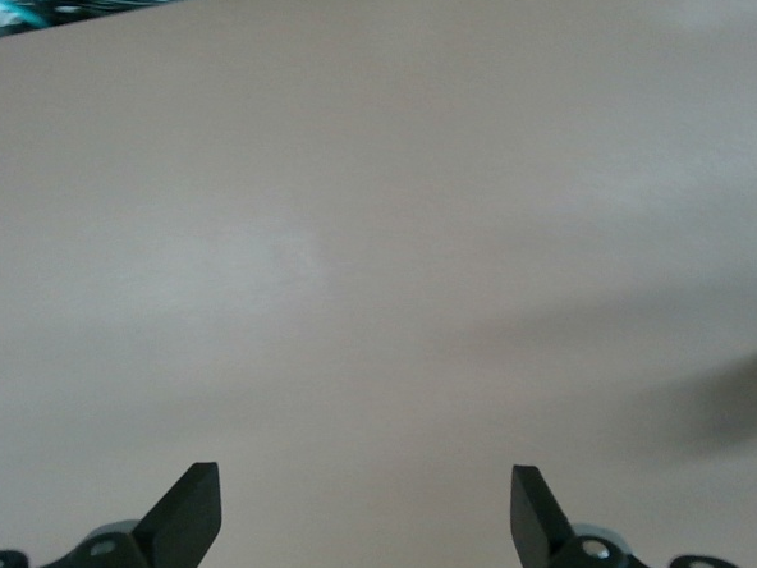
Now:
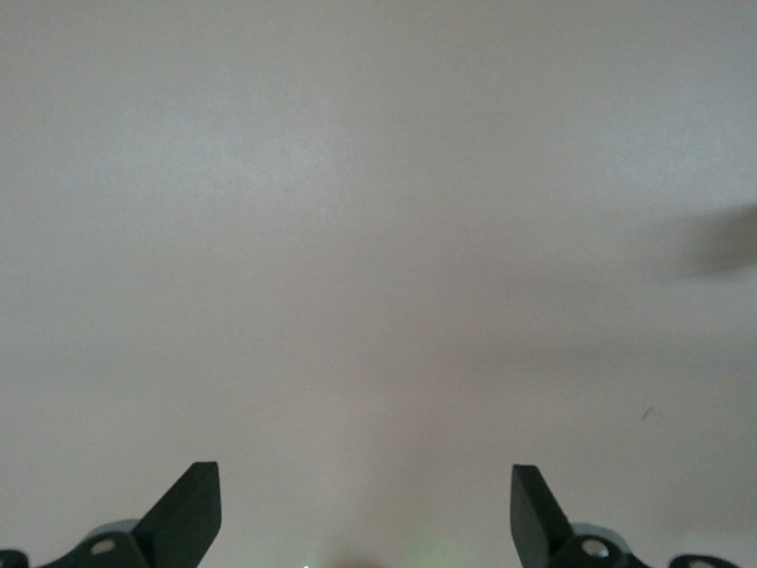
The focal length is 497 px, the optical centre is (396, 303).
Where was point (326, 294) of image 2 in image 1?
[238, 543]
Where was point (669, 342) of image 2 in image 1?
[683, 542]
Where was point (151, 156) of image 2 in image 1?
[6, 412]
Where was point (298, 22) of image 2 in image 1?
[147, 235]
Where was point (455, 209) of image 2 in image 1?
[375, 420]
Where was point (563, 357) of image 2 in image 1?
out of view
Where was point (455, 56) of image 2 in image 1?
[339, 242]
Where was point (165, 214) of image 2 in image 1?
[33, 475]
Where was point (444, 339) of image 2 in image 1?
out of view
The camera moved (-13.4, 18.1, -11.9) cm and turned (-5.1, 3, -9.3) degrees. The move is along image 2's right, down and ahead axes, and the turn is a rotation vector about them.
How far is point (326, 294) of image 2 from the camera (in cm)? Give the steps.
Same point in image 1: (238, 543)
Lens distortion: small
Without the rotation = (238, 543) rotated by (5.1, -3, 9.3) degrees = (182, 465)
Shift in y = 465 - 294 = 171 px
Pixels from centre = 465 - 303 = 162 px
Depth = (focal length * move down - pixels from centre * move ahead) / shift = (497 * 18.1 - 162 * (-11.9)) / 171 = (8995.7 - (-1927.8)) / 171 = 10923.5 / 171 = 63.9 cm
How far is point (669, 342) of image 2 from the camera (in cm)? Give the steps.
Same point in image 1: (683, 542)
Lens distortion: small
Without the rotation = (683, 542) rotated by (5.1, -3, 9.3) degrees = (603, 522)
Shift in y = 522 - 342 = 180 px
Pixels from centre = 522 - 303 = 219 px
Depth = (focal length * move down - pixels from centre * move ahead) / shift = (497 * 18.1 - 219 * (-11.9)) / 180 = (8995.7 - (-2606.1)) / 180 = 11601.8 / 180 = 64.5 cm
